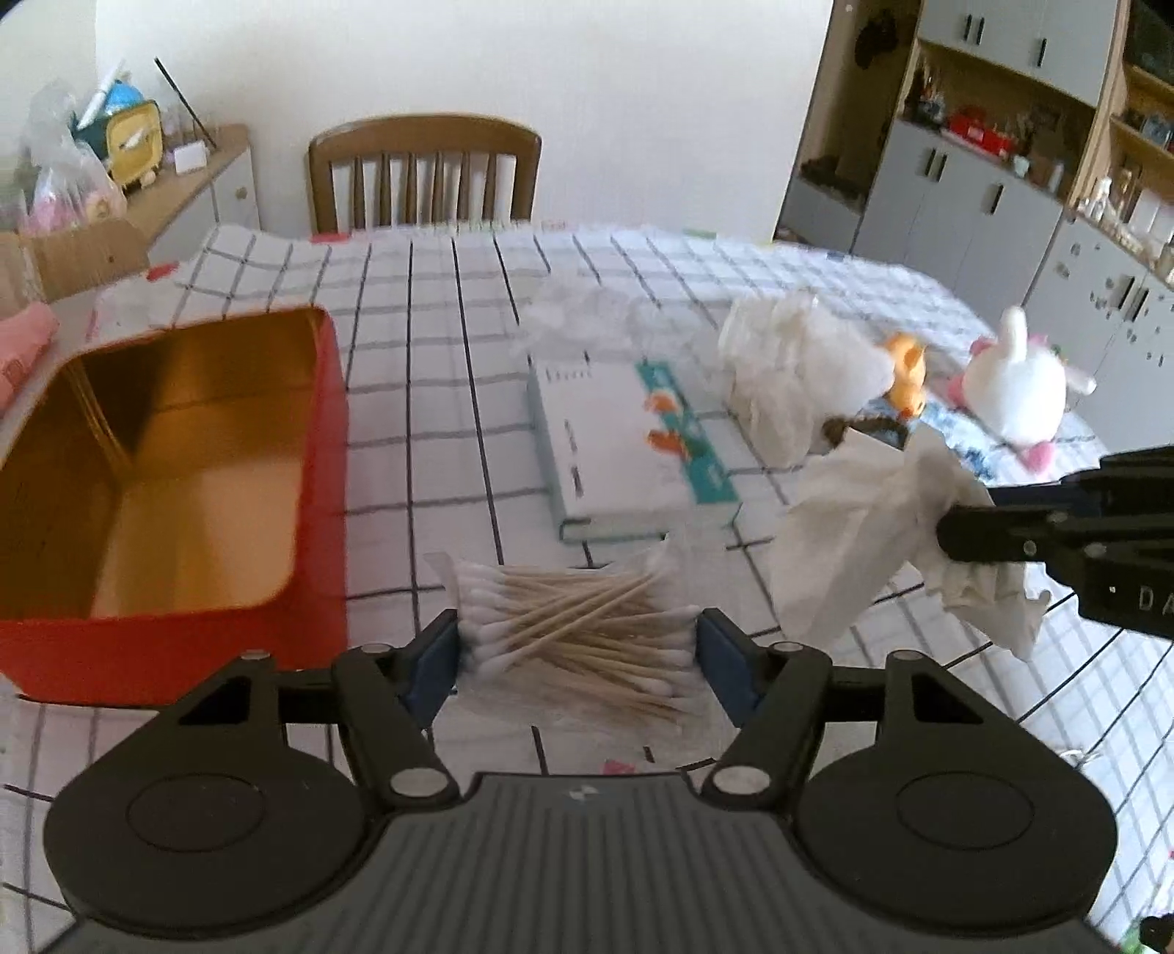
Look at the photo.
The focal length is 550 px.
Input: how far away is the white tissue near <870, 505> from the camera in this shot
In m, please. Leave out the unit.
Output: 0.178
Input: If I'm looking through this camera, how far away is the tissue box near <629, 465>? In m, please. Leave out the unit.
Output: 0.260
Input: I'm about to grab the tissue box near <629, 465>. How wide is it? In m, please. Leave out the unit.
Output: 0.087
